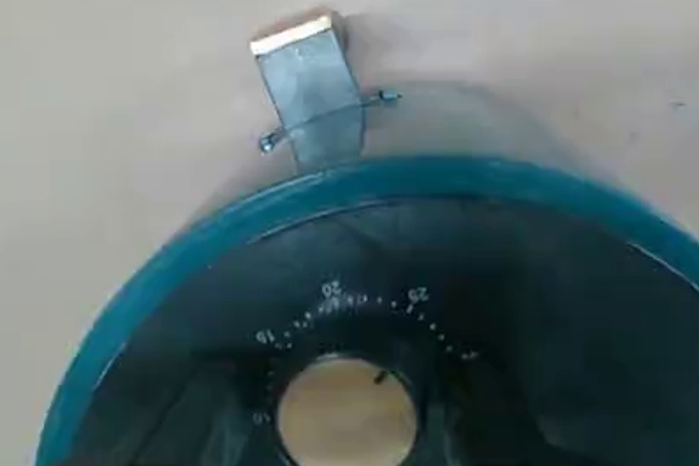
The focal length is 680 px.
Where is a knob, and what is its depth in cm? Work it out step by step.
Pixel: (345, 414)
Edge pixels: (284, 390), (409, 452)
Span in the image = √((409 − 284)² + (452 − 390)²) = 140 px
True span ≈ 3.0 cm
Depth = focal length × true span ÷ span in the image = 680 × 3.0 ÷ 140 = 14.6 cm
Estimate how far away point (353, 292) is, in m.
0.162
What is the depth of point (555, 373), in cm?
16.6
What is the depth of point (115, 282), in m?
0.437
